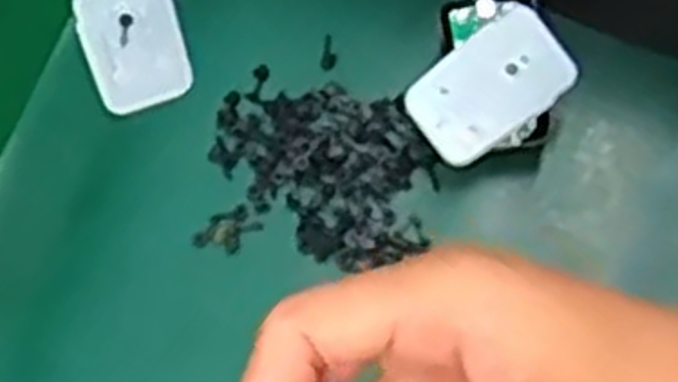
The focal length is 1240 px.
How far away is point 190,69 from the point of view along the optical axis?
22.71 inches

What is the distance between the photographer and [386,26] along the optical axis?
1.899 feet

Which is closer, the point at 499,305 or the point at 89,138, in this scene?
the point at 499,305

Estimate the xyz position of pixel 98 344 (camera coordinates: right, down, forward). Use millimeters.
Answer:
(-104, 67, 538)

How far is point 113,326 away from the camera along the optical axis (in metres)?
0.540

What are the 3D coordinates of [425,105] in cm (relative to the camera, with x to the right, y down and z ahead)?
(3.7, -3.6, 53.3)

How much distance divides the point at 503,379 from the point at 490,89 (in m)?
0.264

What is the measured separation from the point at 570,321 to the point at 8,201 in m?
0.337

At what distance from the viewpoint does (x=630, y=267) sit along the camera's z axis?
54.1 centimetres

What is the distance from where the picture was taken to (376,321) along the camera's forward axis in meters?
0.291

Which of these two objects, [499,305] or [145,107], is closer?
[499,305]

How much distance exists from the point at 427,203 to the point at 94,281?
0.493 ft

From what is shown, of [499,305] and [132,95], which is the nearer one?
[499,305]

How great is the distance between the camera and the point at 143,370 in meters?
0.537

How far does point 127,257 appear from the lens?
0.548 meters

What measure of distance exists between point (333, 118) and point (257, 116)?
35 millimetres

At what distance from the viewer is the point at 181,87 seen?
574 mm

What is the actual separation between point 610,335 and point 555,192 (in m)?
0.264

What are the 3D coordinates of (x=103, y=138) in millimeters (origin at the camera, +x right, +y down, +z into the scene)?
(-106, -24, 566)

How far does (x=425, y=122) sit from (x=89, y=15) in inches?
6.74

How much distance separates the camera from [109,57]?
58.0 cm
